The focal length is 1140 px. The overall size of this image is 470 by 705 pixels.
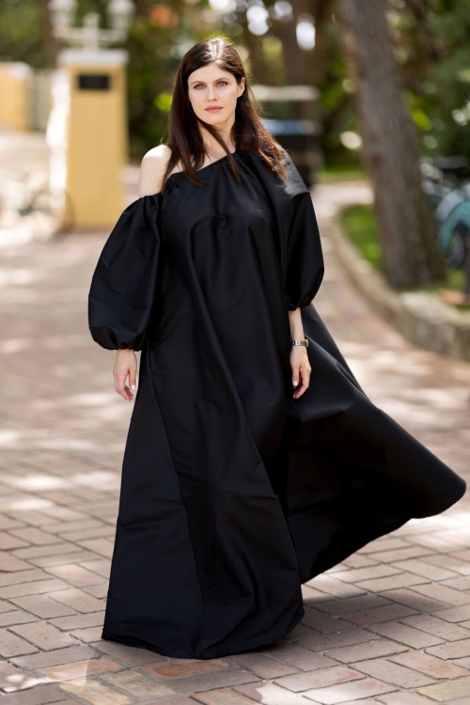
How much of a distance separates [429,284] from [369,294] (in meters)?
0.59

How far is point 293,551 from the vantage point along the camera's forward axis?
3553 millimetres

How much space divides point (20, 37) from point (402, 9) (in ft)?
88.1

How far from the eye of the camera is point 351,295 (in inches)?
463

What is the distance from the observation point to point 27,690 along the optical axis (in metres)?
3.31

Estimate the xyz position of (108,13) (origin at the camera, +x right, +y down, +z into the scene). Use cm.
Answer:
(-351, -941, 3177)

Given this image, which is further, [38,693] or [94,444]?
[94,444]

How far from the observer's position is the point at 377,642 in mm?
3678

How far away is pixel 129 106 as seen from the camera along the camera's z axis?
31.6 metres

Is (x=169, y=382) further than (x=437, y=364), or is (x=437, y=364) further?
(x=437, y=364)

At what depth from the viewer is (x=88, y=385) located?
7.97m

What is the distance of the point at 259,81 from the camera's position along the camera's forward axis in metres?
31.6

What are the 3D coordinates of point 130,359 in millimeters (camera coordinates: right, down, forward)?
(-339, 23, 3693)

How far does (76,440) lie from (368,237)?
30.1 ft

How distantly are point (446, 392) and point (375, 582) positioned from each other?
11.4 feet

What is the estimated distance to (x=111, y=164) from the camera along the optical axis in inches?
683

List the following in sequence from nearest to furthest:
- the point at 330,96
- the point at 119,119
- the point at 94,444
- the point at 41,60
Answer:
the point at 94,444 → the point at 119,119 → the point at 330,96 → the point at 41,60

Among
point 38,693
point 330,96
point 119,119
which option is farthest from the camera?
point 330,96

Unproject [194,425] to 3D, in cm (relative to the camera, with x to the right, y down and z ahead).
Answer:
(-13, 23, 357)

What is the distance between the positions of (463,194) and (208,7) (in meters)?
22.2

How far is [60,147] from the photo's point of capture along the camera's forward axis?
18594 millimetres

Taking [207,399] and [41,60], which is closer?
[207,399]

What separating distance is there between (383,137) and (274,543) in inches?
311
